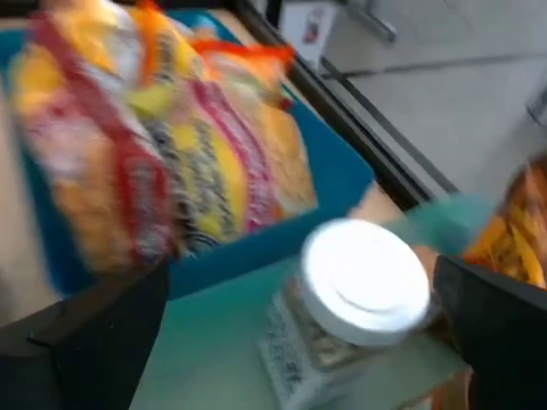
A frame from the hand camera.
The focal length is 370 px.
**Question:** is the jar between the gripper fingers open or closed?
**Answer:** It's closed, with its lid on.

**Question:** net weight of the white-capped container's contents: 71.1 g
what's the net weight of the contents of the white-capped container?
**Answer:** 71.1 g

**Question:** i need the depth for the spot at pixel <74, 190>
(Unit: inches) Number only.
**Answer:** 5.7

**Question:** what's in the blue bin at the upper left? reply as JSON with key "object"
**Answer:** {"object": "colorful snack bags"}

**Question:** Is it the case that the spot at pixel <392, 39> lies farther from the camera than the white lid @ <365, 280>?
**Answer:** Yes

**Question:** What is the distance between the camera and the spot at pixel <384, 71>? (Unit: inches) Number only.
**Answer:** 92.7

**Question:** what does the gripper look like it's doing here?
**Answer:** It seems to be reaching to pick up or place a white-capped container.

